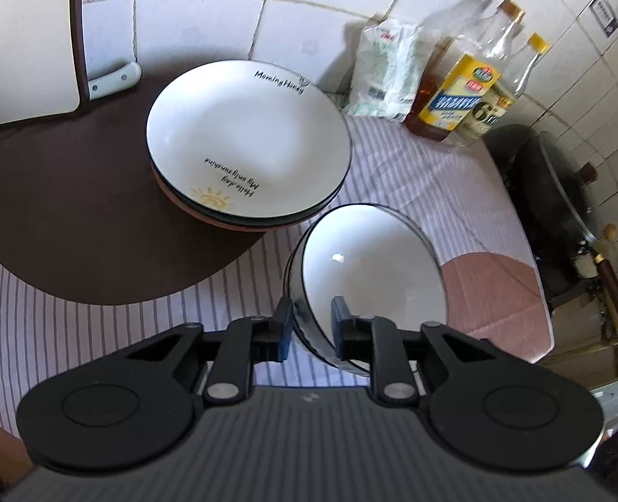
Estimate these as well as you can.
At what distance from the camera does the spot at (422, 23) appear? 0.288 metres, roughly.
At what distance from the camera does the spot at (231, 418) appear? 0.052 metres, roughly.
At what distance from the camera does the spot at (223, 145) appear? 0.274 metres, roughly.
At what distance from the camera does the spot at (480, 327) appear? 0.321 metres, roughly.
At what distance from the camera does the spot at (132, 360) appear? 0.067 metres, roughly.
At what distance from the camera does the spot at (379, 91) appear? 0.341 metres, roughly.
